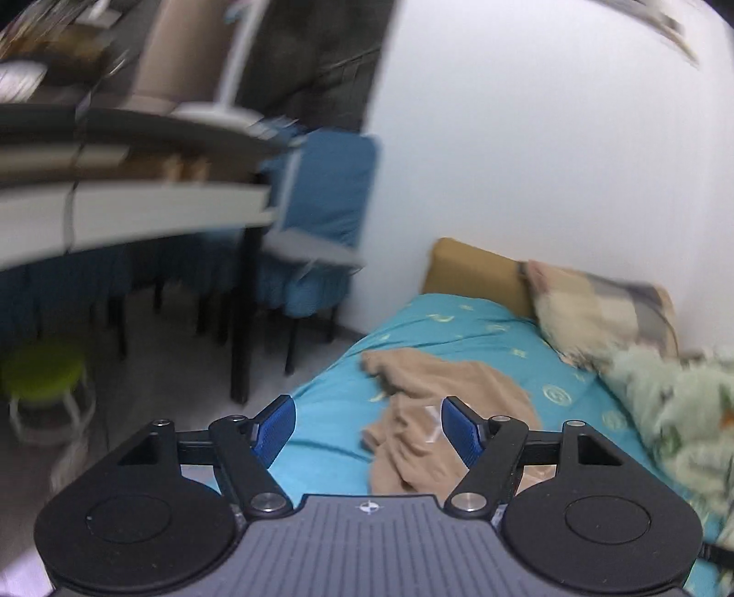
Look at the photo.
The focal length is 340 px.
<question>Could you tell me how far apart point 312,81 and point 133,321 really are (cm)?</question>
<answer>around 142.4 cm</answer>
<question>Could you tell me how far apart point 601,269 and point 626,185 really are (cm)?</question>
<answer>around 37.0 cm</answer>
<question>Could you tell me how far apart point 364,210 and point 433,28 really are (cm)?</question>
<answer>around 92.3 cm</answer>
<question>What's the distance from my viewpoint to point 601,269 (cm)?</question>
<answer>around 111.4 cm</answer>
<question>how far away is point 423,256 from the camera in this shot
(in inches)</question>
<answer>around 53.6 in</answer>
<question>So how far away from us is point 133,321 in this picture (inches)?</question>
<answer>around 49.2 in</answer>
